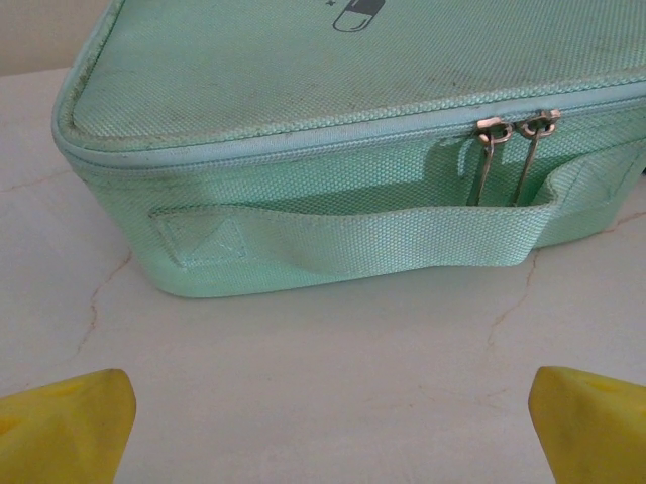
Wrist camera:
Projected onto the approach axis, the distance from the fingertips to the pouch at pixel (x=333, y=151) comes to 2.3 inches.
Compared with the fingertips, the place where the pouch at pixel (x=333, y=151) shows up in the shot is higher.
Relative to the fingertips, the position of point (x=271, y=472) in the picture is lower.
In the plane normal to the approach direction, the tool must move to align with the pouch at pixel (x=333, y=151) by 0.0 inches right and 1.7 inches up.
